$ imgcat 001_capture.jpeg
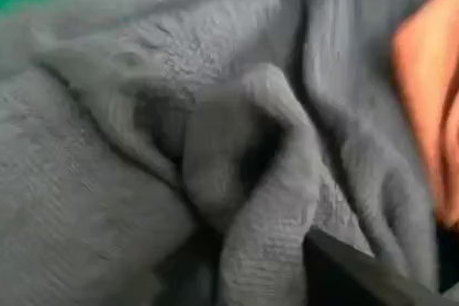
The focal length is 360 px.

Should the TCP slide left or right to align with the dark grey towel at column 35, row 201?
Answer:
left
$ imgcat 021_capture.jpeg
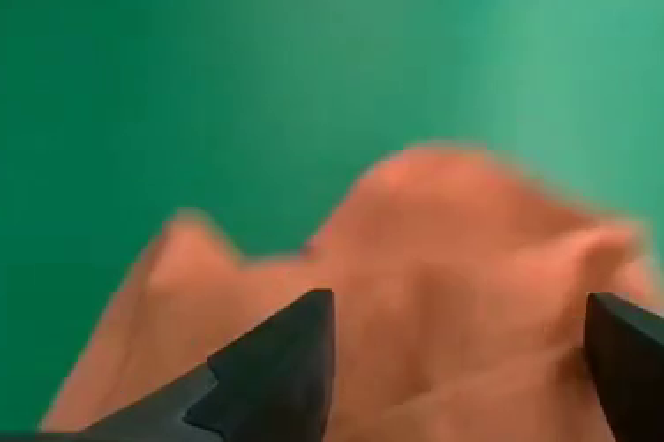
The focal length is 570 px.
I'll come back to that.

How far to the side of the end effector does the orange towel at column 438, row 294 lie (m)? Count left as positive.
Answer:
0.005
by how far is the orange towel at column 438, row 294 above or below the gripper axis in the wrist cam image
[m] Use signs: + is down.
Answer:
-0.001
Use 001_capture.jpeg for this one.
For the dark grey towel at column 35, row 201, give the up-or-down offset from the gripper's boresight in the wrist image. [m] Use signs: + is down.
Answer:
-0.016
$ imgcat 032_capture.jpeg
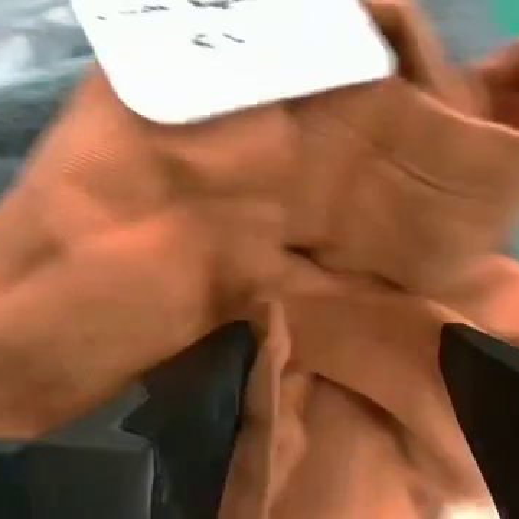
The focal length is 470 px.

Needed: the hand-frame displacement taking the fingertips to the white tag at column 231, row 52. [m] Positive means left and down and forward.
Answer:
(0.025, -0.062, -0.002)
